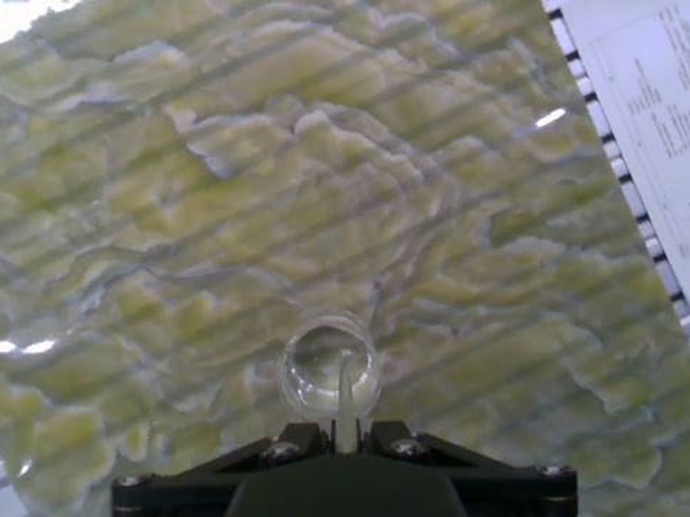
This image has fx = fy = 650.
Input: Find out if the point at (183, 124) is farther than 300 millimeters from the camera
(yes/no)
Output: Yes.
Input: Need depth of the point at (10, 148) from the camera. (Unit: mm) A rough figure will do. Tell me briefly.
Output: The point at (10, 148) is at a depth of 562 millimeters.
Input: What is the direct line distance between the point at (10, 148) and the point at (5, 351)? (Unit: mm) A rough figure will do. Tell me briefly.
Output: The point at (5, 351) lies at a distance from the point at (10, 148) of about 175 millimeters.
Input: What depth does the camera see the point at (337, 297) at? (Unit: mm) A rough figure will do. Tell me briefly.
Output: Measured from the camera, the point at (337, 297) is 577 millimeters away.
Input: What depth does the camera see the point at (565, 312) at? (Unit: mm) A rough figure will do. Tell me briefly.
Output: From where the picture was taken, the point at (565, 312) is about 581 millimeters away.
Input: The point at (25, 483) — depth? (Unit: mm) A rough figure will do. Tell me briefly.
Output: Looking through the camera, the point at (25, 483) is about 585 millimeters away.
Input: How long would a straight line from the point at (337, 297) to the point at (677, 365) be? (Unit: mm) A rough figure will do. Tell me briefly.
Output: The real-world distance between the point at (337, 297) and the point at (677, 365) is approximately 315 millimeters.
